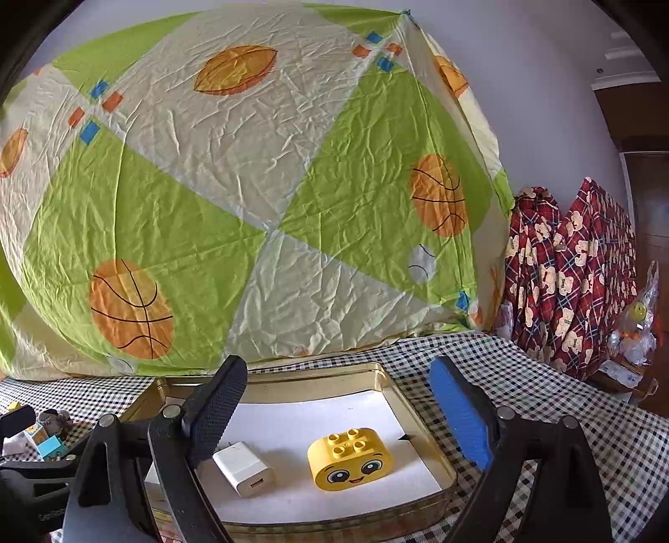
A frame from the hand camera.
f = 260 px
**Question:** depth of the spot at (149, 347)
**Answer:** It's about 30.5 centimetres away.

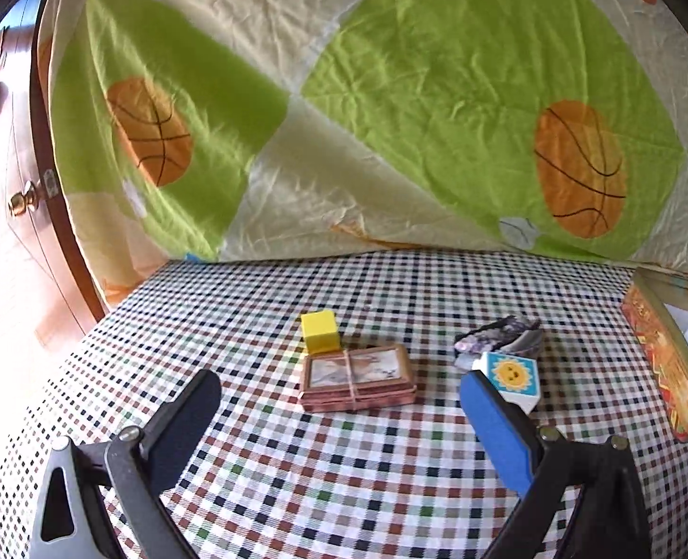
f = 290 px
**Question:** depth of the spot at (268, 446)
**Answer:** It's about 15.2 centimetres away.

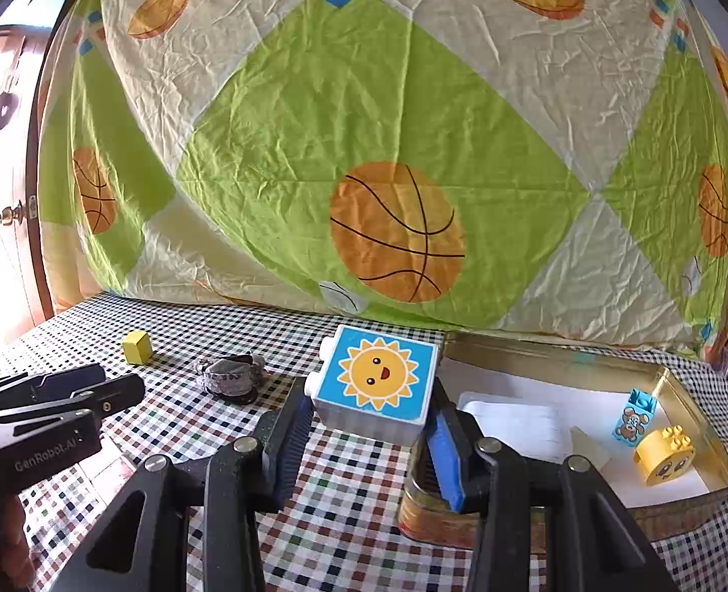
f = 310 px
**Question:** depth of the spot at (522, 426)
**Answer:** It's about 16.6 centimetres away.

